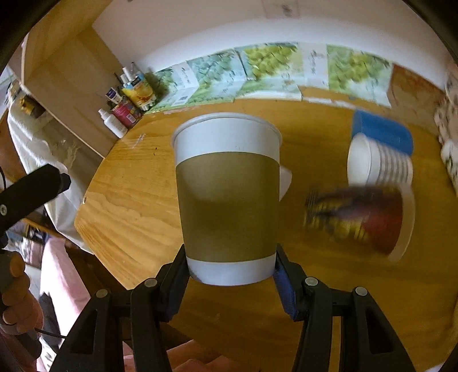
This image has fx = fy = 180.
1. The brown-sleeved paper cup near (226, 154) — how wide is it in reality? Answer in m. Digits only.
0.056
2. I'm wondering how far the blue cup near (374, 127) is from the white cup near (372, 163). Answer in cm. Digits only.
7.4
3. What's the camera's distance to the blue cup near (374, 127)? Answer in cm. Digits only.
16.3
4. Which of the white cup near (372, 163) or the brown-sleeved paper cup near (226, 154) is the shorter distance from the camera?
brown-sleeved paper cup
